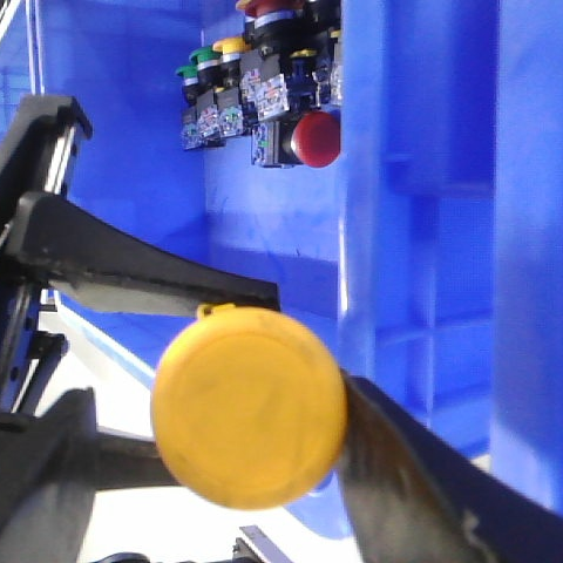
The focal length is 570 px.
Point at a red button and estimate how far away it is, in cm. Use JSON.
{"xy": [316, 140], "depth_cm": 38.0}
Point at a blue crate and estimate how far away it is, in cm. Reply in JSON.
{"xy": [373, 243], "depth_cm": 15.4}
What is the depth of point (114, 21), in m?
0.537
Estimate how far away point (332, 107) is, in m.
0.380
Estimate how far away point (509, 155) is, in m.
0.118
